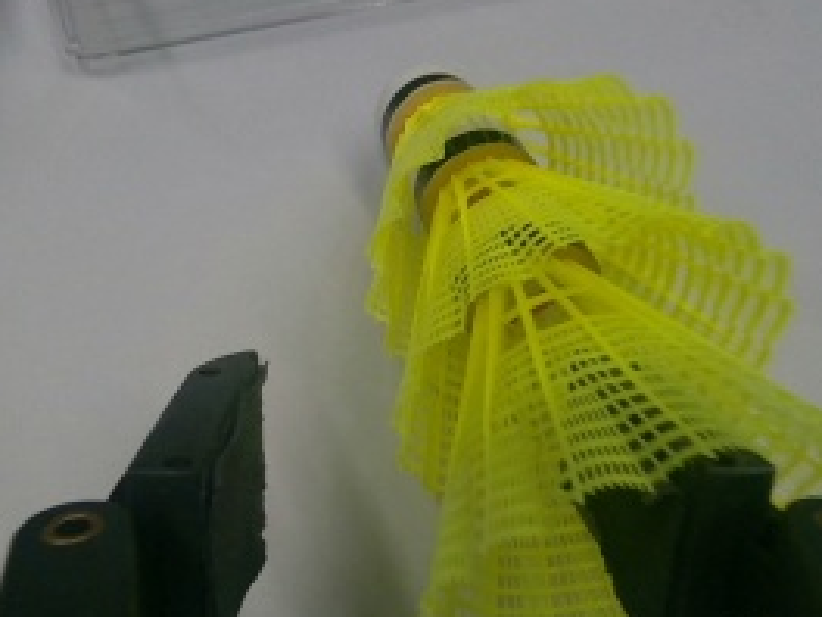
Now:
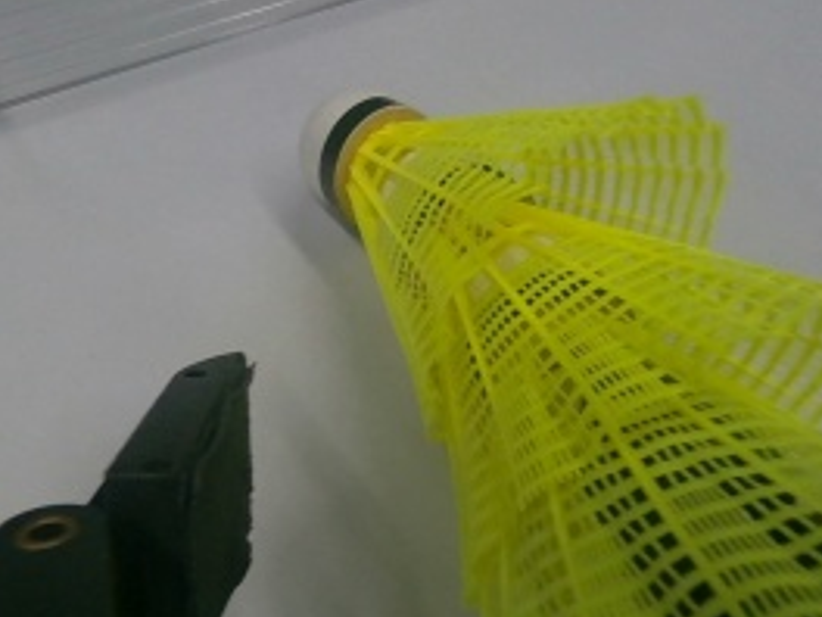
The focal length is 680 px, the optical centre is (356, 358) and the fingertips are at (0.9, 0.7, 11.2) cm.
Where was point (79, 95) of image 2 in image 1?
[231, 43]
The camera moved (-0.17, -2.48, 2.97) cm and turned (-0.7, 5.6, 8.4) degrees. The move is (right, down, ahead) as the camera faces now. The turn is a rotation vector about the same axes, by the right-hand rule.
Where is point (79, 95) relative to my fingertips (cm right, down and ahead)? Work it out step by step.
Match in image 1: (231, 43)
Lens distortion: small
Without the rotation = (231, 43) rotated by (0.7, -5.6, -8.4) degrees = (113, 52)
Shift in y = 52 − 95 = -43 px
Pixels from centre = 52 − 358 = -306 px
Depth = (focal length × move down − pixels from centre × move ahead) ÷ shift = (680 × (-2.48) − (-306) × 2.97) ÷ (-43) = (-1686.4 − (-908.82)) ÷ (-43) = -777.58 ÷ (-43) = 18.1 cm
Right of the camera = (x − centre x) × depth ÷ focal length = (79 − 356) × 18.1 ÷ 680 = -7.4 cm
Down from the camera = (y − centre y) × depth ÷ focal length = (95 − 358) × 18.1 ÷ 680 = -7.0 cm
From the fingertips = (right, down, depth) − fingertips = (-7.4, -7.0, 18.1) − (0.9, 0.7, 11.2) = (-8.3, -7.7, 6.9) cm
Is that point where the fingertips would close? no
